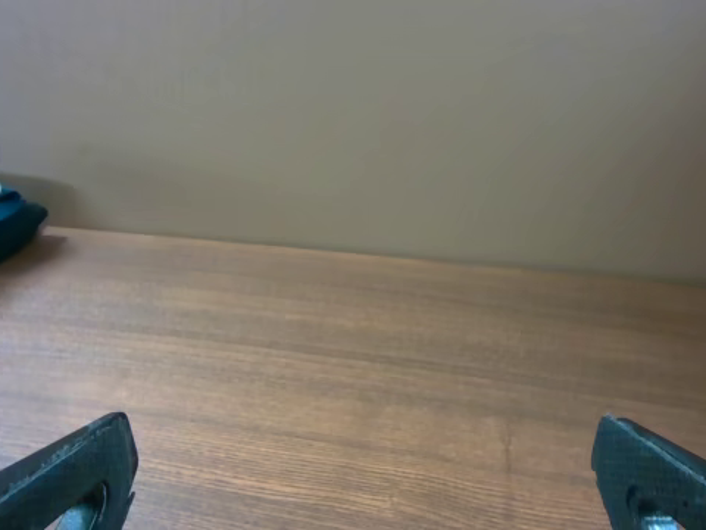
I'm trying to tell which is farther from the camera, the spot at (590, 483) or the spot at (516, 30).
The spot at (516, 30)
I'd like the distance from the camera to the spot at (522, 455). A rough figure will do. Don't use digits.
Thirty-three centimetres
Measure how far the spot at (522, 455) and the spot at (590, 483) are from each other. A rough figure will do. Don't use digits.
Five centimetres
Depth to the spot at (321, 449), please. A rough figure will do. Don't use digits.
Thirty-four centimetres
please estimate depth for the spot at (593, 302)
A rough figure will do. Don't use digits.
Fifty-three centimetres
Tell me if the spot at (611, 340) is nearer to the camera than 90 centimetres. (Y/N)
Y
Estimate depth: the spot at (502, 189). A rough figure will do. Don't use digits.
Fifty-eight centimetres
